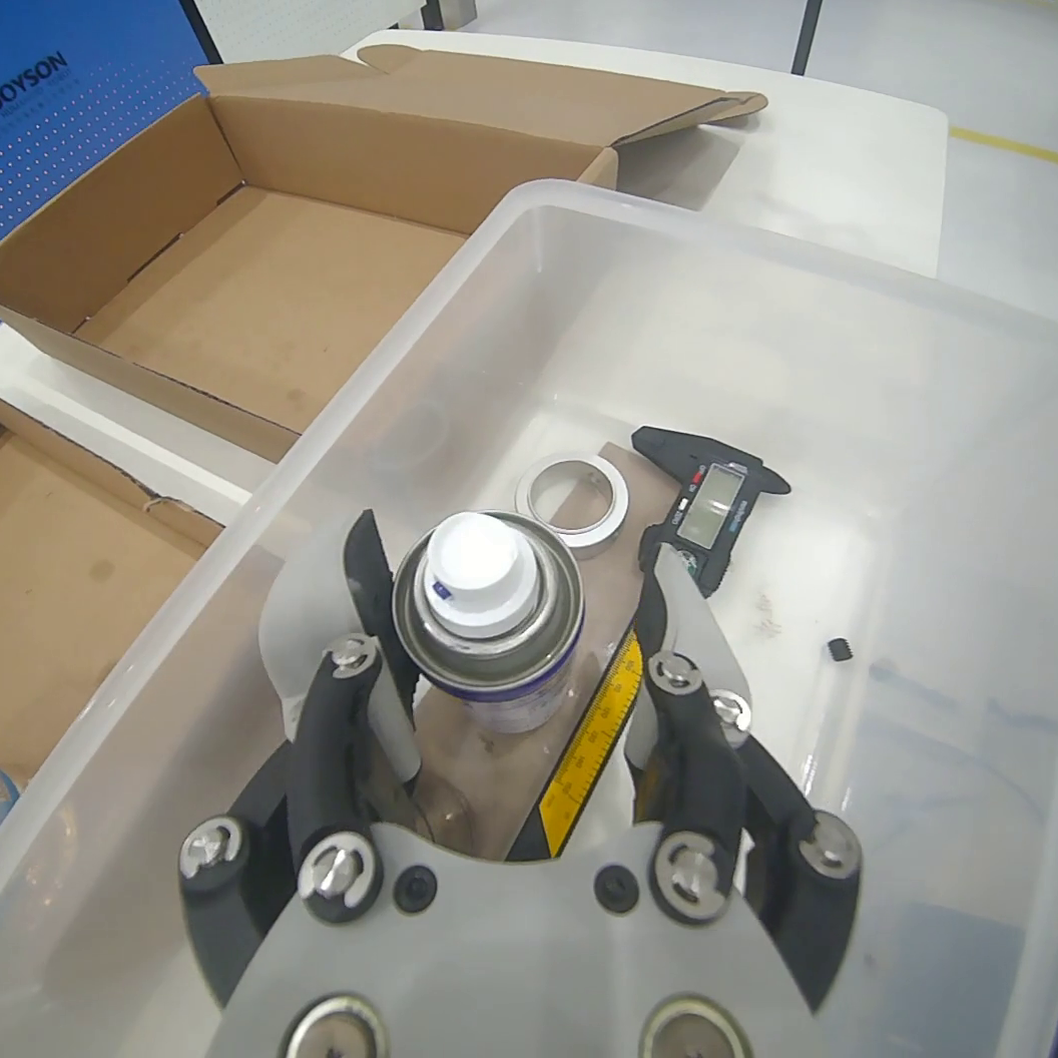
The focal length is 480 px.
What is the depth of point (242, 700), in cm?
13.9
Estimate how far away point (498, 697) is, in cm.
10.7
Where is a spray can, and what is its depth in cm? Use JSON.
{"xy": [487, 604], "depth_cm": 9.6}
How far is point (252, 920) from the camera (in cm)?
6.1
